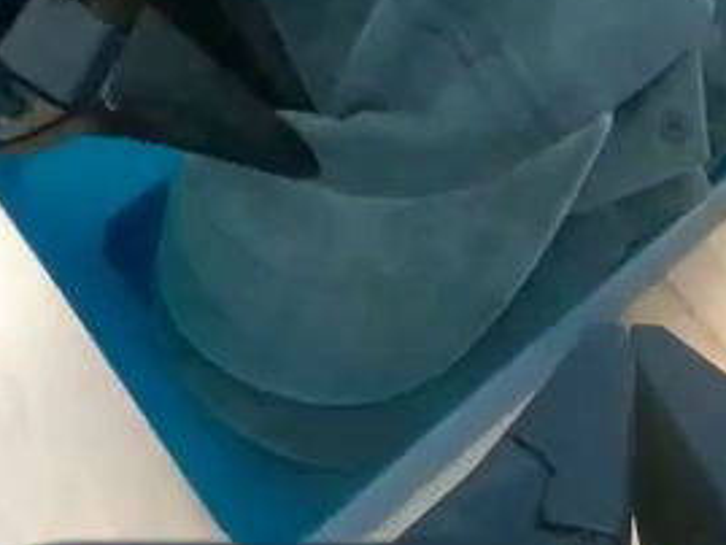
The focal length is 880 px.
distance camera the point at x=163, y=130
A: 21.3 centimetres
B: 12.0 centimetres
A

Q: distance between the point at x=484, y=505 and the point at x=271, y=513?
A: 15.4 centimetres
B: 25.4 centimetres
B

Judging from the image, how far is the point at x=411, y=114 from the point at x=163, y=130?
A: 6.3 centimetres
B: 11.4 centimetres
A

Any idea how far the point at x=12, y=508 is from the point at x=112, y=403?
A: 2.8 centimetres
B: 1.7 centimetres
C: 4.5 centimetres
D: 1.1 centimetres
C

The point at x=12, y=508 is how far from the camera?
A: 48.5 centimetres
B: 33.5 centimetres
B

Range to the point at x=230, y=419?
A: 49.0 centimetres
B: 31.4 centimetres
C: 76.5 centimetres
B

